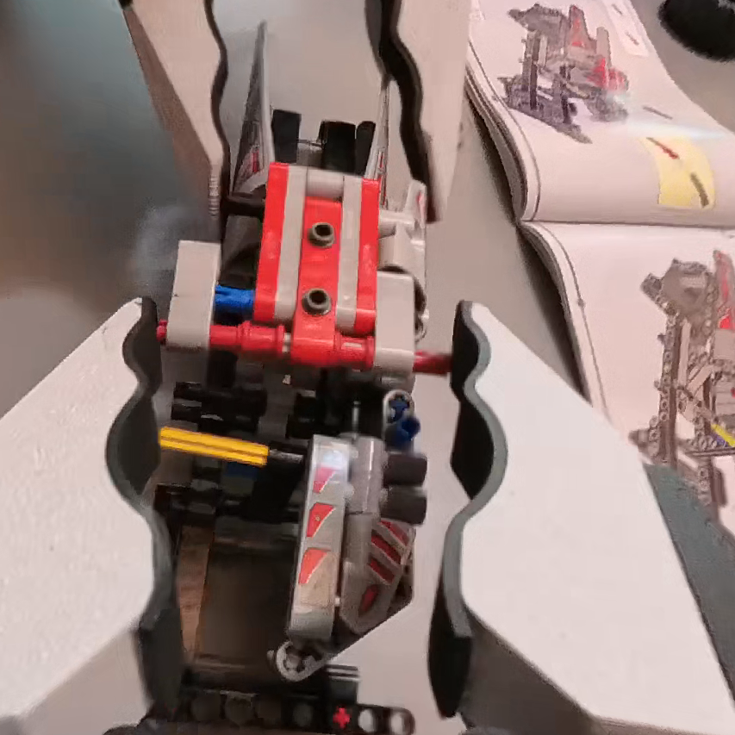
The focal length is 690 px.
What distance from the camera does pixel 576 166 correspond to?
12.00 inches

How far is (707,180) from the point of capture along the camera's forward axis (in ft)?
1.070

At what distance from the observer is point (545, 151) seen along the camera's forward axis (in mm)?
303

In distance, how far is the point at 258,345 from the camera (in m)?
0.130

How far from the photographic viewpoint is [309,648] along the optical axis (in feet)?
0.443

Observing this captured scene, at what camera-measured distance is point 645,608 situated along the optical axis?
0.245 ft

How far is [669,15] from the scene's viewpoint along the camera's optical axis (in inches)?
16.63

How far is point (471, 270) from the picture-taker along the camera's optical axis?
0.281 metres

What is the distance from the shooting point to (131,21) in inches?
6.69

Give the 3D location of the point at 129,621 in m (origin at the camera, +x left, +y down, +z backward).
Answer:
(0.025, 0.026, -0.068)

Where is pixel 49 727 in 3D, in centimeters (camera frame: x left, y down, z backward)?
(2.9, 3.3, -6.1)

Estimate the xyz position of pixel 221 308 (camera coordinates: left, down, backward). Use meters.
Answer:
(0.030, -0.012, -0.135)
